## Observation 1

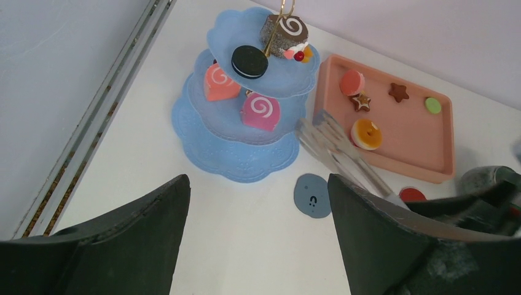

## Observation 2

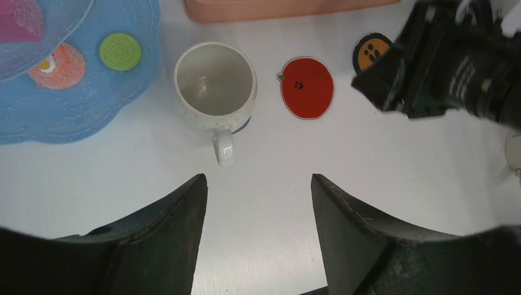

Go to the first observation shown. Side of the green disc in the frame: right.
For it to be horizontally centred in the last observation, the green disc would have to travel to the right.
